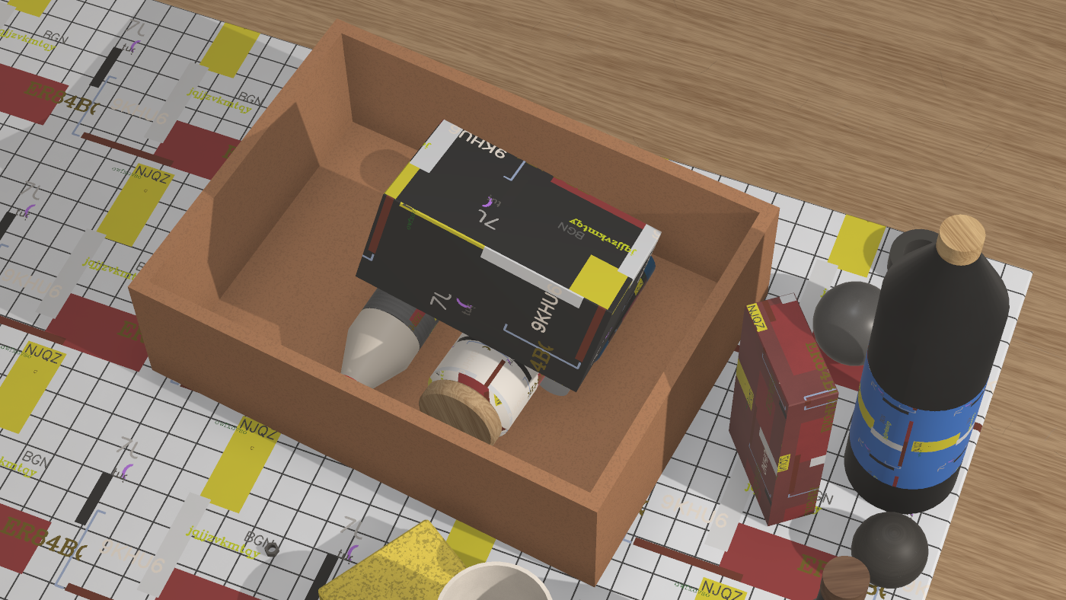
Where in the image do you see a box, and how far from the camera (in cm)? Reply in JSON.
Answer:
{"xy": [506, 253], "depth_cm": 157.0}

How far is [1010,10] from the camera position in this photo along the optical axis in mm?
3038

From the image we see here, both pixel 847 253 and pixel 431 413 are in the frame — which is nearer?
pixel 431 413

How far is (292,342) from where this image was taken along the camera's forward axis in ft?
5.803

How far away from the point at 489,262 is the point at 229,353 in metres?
0.225

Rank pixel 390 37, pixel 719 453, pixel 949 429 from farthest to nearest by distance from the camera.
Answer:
pixel 390 37 > pixel 719 453 > pixel 949 429

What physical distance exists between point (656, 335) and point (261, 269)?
32.9 cm

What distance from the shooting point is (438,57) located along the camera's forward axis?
3.001 meters

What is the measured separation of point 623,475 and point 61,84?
66.4 cm

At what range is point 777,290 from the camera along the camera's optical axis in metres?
1.795

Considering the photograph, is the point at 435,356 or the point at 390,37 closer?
the point at 435,356

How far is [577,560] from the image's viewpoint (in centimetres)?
162.8

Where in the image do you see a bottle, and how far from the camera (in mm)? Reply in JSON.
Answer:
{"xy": [926, 370], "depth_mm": 1510}

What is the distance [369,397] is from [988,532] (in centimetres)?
120.7

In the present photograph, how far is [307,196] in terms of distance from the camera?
1848mm

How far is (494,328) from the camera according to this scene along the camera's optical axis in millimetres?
1611

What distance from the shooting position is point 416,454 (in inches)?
64.08

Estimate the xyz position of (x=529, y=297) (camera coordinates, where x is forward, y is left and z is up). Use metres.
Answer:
(1.581, 0.002, 0.002)

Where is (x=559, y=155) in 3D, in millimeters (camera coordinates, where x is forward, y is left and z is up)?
(1770, -21, 116)
